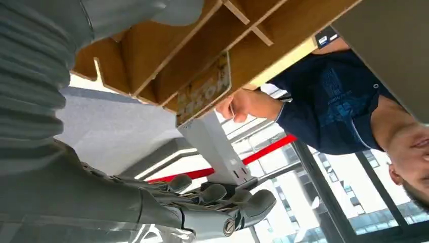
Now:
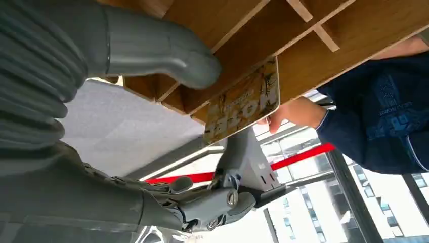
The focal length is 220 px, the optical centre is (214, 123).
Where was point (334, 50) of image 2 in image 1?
[269, 44]
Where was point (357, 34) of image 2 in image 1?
[284, 32]
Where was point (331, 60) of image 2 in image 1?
[268, 52]
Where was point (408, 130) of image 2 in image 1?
[351, 115]
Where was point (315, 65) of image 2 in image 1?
[258, 56]
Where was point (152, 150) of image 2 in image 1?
[121, 161]
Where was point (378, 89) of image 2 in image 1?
[326, 80]
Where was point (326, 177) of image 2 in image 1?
[294, 168]
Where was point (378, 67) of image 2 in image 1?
[324, 62]
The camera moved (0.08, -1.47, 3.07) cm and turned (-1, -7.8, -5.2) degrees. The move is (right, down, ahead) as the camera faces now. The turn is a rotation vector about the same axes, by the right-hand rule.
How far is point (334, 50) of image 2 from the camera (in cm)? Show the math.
Same point in image 1: (269, 44)
Lens distortion: small
Corrected for the turn = (269, 44) rotated by (1, 7.8, 5.2) degrees = (310, 43)
Shift in x = 310 − 334 = -24 px
Pixels from centre = 310 − 214 = 96 px
Depth = (focal length × move right − pixels from centre × move ahead) / shift = (220 × 0.08 − 96 × 3.07) / (-24) = (17.6 − 294.72) / (-24) = -277.12 / (-24) = 11.5 cm
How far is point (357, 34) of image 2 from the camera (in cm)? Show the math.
Same point in image 1: (284, 32)
Lens distortion: small
Corrected for the turn = (284, 32) rotated by (1, 7.8, 5.2) degrees = (328, 31)
Shift in x = 328 − 357 = -29 px
Pixels from centre = 328 − 214 = 114 px
Depth = (focal length × move right − pixels from centre × move ahead) / shift = (220 × 0.08 − 114 × 3.07) / (-29) = (17.6 − 349.98) / (-29) = -332.38 / (-29) = 11.5 cm
